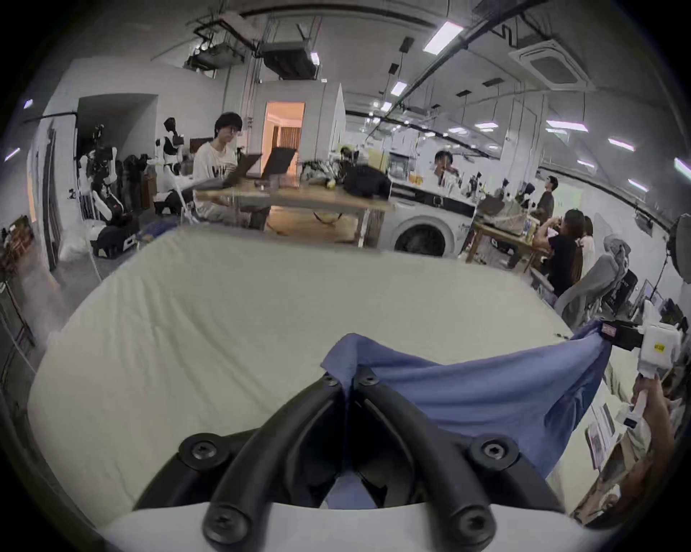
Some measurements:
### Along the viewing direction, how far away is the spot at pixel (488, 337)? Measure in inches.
19.7 inches.

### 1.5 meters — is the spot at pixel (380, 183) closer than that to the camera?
Yes.

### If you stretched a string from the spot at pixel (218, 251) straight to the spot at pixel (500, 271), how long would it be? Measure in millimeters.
1414 millimeters.

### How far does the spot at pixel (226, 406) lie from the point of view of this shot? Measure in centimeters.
25.7 centimeters.

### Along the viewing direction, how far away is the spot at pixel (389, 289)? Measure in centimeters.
63.9 centimeters.

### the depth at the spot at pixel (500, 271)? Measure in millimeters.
984 millimeters.

